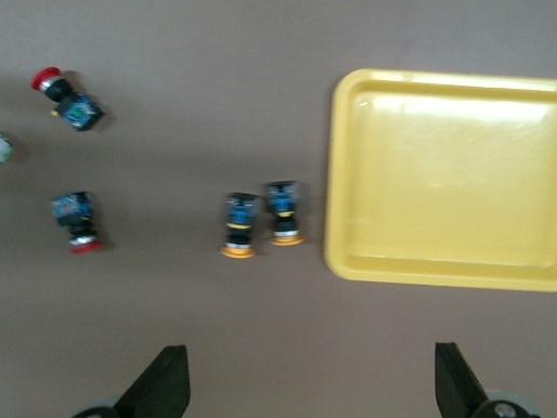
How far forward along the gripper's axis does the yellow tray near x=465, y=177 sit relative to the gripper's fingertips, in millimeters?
382 mm

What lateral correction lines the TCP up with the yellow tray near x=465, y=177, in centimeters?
17.6 cm to the right

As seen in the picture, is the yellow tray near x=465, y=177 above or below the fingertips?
above

